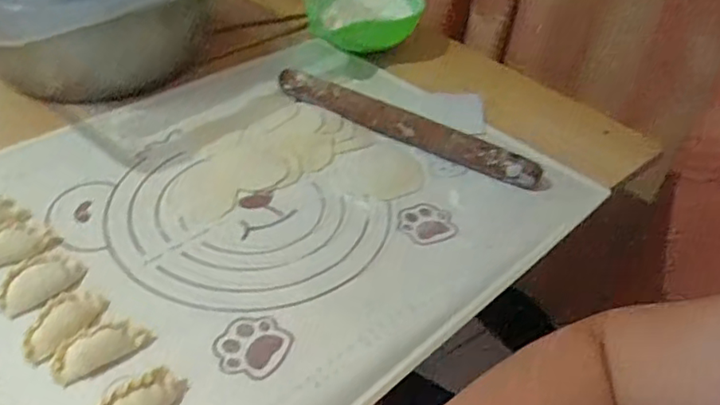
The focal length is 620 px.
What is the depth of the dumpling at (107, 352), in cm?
39.7
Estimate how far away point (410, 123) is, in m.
0.59
